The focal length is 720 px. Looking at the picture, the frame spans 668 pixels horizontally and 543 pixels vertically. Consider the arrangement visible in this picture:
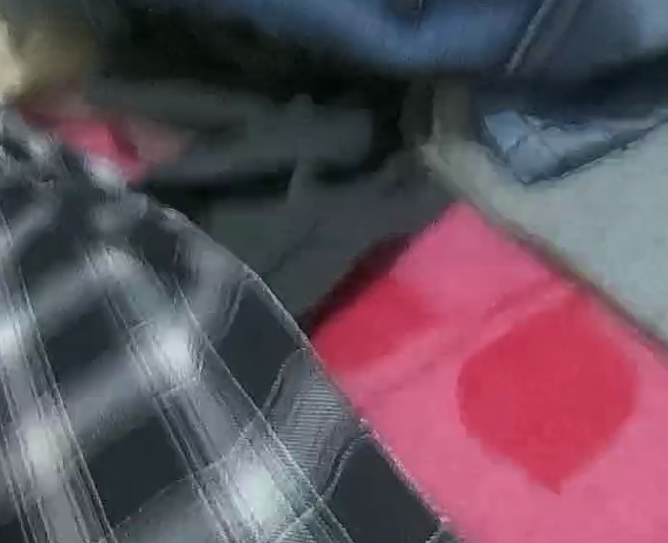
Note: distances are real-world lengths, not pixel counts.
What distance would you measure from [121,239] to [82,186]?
0.150 feet

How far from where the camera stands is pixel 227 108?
0.907 ft

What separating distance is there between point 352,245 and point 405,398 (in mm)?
56

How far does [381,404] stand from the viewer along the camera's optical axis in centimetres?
20.1

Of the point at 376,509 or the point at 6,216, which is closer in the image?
the point at 376,509

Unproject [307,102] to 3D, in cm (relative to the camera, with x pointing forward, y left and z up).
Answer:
(25.8, 1.1, 6.1)

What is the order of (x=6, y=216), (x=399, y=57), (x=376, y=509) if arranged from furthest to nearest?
(x=6, y=216) > (x=399, y=57) > (x=376, y=509)

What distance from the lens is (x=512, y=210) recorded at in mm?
227

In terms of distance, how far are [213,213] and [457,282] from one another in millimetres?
93

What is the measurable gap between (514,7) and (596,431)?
0.12 m

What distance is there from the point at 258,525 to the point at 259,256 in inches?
3.70

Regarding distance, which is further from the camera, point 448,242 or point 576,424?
point 448,242

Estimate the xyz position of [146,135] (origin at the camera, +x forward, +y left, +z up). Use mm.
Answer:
(315, 85, 63)

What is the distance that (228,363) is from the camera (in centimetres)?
21.7

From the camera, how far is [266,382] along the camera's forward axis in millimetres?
208

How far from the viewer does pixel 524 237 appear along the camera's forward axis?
22.2 cm

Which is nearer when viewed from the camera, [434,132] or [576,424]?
[576,424]

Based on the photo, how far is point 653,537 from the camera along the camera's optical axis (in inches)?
5.92

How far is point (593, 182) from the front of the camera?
0.721ft

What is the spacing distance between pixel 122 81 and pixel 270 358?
0.565 ft

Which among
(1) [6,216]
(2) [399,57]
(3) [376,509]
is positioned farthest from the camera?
(1) [6,216]

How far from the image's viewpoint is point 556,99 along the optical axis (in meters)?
0.22

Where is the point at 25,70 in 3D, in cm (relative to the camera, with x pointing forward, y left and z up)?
(35.9, 16.8, 11.3)
